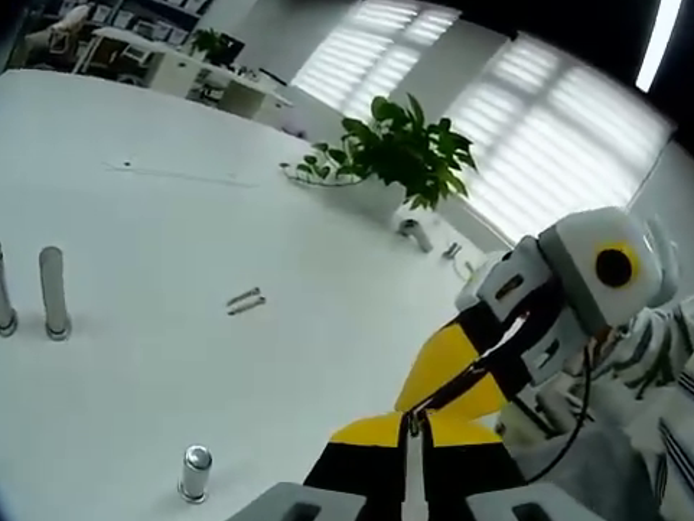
How far into the scene is the spot at 211,61, counting from the camera? A rough figure will do.

approx. 2.6 m

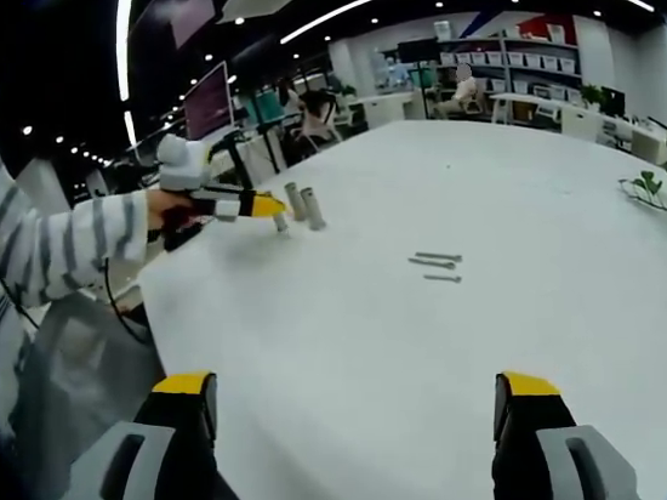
How far into the scene is the spot at 195,106, counting from the camera? A rough figure will do.

approx. 0.8 m

